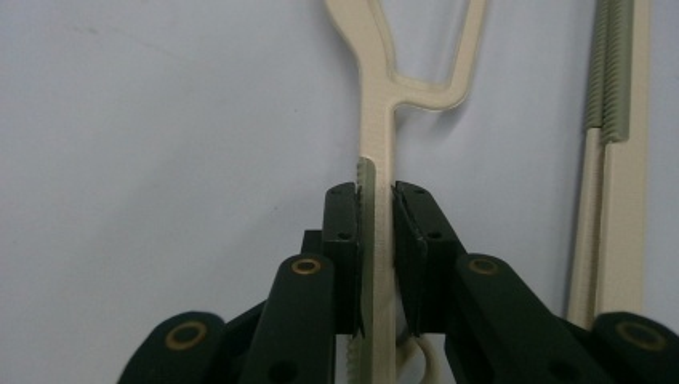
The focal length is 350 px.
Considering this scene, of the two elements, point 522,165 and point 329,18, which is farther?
point 329,18

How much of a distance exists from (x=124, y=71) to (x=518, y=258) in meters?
0.17

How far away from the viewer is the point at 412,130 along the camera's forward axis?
5.01 inches

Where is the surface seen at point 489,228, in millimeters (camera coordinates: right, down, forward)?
(49, 12, 115)

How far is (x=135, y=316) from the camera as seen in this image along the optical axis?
0.11m

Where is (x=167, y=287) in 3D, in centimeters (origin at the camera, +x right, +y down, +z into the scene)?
(-5.8, 3.2, 11.5)

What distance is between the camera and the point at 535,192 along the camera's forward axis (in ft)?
0.39

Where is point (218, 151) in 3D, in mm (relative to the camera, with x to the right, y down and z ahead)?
(-45, -15, 129)

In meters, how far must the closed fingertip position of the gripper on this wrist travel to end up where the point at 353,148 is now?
0.03

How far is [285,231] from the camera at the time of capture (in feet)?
0.39

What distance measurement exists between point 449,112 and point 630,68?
6.3cm

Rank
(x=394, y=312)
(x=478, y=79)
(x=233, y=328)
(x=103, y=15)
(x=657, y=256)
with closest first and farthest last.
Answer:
(x=233, y=328) < (x=394, y=312) < (x=657, y=256) < (x=478, y=79) < (x=103, y=15)

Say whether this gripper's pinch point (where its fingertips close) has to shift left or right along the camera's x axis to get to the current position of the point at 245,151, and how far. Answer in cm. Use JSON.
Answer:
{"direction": "left", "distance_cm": 4.4}

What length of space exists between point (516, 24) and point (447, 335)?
0.412 feet

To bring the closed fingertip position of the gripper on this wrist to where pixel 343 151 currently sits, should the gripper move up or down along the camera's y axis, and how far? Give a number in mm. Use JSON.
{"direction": "up", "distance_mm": 22}

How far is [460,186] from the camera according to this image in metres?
0.12

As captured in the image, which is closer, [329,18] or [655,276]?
[655,276]

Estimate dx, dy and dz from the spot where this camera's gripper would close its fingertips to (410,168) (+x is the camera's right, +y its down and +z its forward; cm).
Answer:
(1.5, -1.6, 0.9)

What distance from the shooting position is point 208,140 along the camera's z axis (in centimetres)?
13.1

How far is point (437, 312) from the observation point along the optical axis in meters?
0.08

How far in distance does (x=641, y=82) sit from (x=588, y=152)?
33 millimetres

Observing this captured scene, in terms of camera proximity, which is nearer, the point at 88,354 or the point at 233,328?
the point at 233,328

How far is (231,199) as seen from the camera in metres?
0.12

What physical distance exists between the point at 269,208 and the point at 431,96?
0.07 m

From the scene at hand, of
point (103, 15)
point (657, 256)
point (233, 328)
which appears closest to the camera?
point (233, 328)

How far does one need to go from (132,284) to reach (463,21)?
157 mm

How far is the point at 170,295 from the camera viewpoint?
0.11 metres
